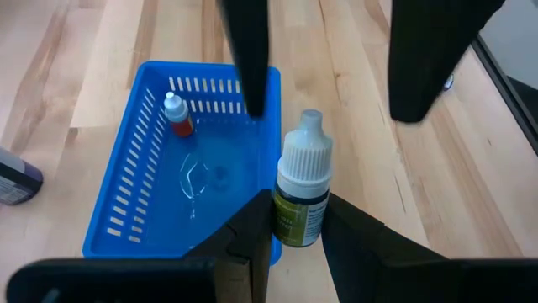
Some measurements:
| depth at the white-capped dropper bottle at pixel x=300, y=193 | 8cm |
